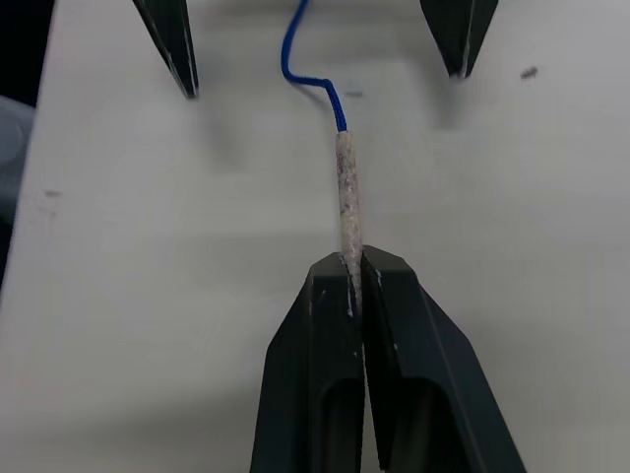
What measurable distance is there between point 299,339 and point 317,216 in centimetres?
5.2

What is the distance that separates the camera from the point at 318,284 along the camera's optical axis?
7.2 centimetres

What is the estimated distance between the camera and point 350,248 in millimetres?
88

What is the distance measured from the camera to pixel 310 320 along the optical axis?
65 mm

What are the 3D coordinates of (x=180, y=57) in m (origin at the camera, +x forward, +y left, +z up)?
(0.105, 0.037, 0.049)

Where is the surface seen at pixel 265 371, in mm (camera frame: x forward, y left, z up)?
(64, 8, -23)

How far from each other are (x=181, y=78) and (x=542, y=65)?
0.388ft

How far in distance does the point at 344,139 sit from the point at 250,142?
3.3cm

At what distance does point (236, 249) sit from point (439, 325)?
6.4 cm

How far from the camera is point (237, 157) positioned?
122 mm

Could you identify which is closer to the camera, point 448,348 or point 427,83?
point 448,348

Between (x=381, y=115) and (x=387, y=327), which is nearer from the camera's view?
(x=387, y=327)

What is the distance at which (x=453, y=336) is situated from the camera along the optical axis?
2.58 inches

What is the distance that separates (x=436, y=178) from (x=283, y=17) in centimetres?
8.2

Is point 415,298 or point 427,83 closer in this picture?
point 415,298

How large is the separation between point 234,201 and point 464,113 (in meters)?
0.079

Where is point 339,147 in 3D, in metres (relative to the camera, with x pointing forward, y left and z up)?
(0.107, -0.007, 0.024)

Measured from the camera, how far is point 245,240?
0.113 metres

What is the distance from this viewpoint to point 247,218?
0.378 feet

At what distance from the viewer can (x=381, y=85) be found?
0.417 feet

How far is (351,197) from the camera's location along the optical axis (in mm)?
99
